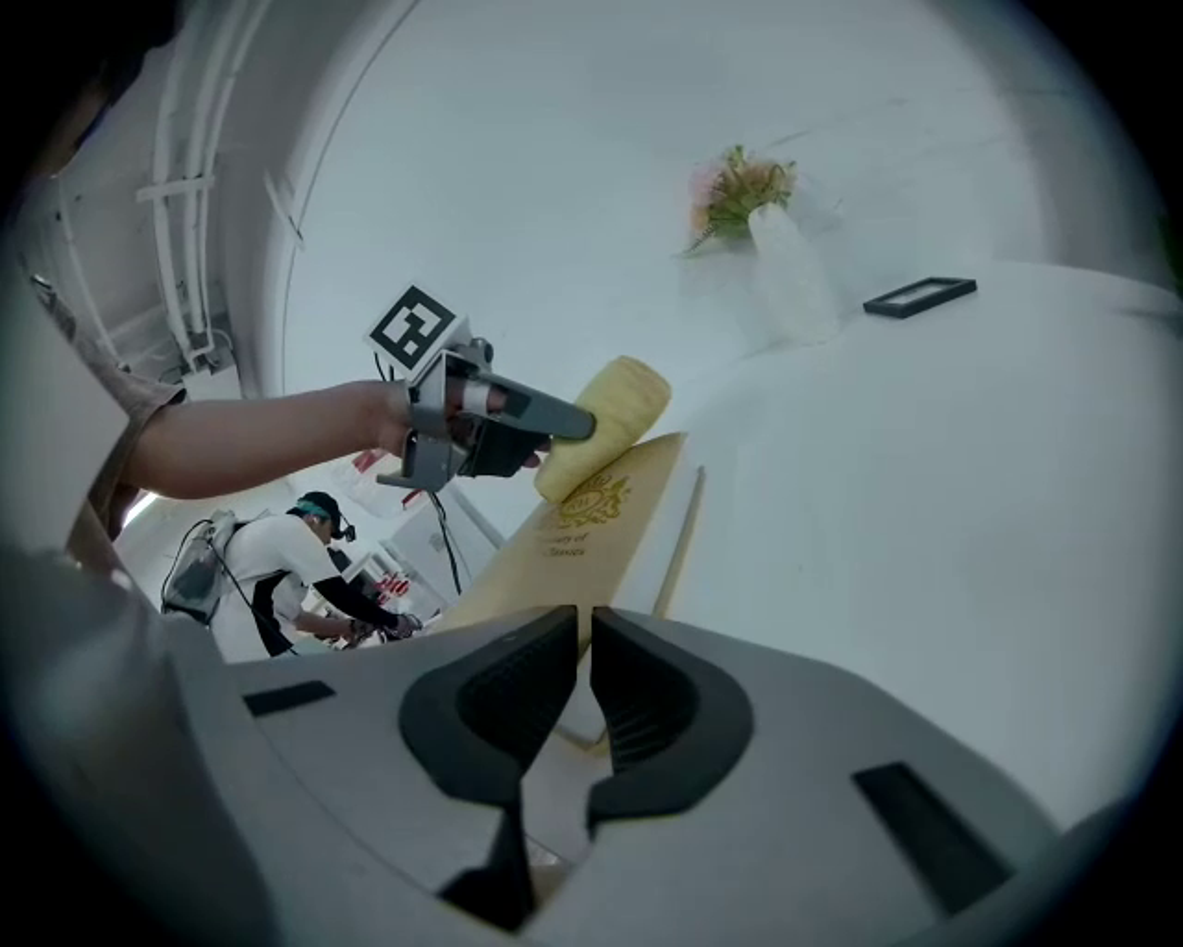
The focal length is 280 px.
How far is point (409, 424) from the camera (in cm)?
19.6
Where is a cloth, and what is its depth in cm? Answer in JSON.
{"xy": [610, 405], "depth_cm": 23.6}
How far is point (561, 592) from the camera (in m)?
0.150
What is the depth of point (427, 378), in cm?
17.4
